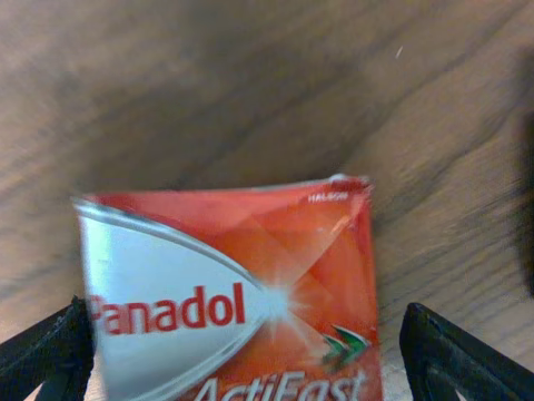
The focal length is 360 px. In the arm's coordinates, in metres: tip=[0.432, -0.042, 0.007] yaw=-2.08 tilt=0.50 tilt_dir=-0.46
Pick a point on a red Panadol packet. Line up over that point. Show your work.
Red Panadol packet: at (230, 272)
Going straight down, the gripper lands at: (247, 331)
Offset right in the picture: about -0.003 m
Offset up in the picture: about 0.017 m
Picture right, in the arm's axes = (cos(yaw), sin(yaw)) = (cos(-2.08), sin(-2.08)) = (-0.487, -0.873)
Picture up, in the arm's axes = (-sin(yaw), cos(yaw)) = (0.873, -0.487)
Move = offset right * picture right + offset up * picture up = -0.003 * (-0.487, -0.873) + 0.017 * (0.873, -0.487) = (0.016, -0.006) m
New position = tip + move = (0.432, -0.042) + (0.016, -0.006) = (0.448, -0.048) m
Length of the move = sqrt(0.016^2 + (-0.006)^2) = 0.017 m
Lined up to begin with (within 0.02 m)? 0.017 < 0.02, so yes
